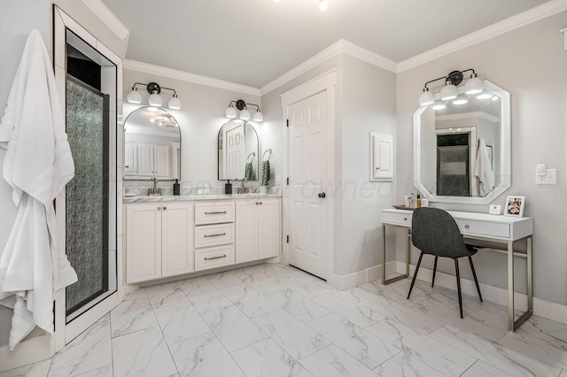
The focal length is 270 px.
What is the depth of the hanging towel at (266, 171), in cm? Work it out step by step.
Endpoints: (266, 160), (265, 185)
Actual span ≈ 34.6 cm
Span in pixels = √((266 - 265)² + (185 - 160)²) = 25 px
Distance from the camera = focal length × actual span / span in pixels = 270 × 34.6 / 25 = 373.7 cm
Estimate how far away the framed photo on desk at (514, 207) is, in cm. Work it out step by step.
Endpoints: (514, 195), (514, 216)
Actual span ≈ 17.2 cm
Span in pixels = 216 - 195 = 21 px
Distance from the camera = focal length × actual span / span in pixels = 270 × 17.2 / 21 = 221.1 cm
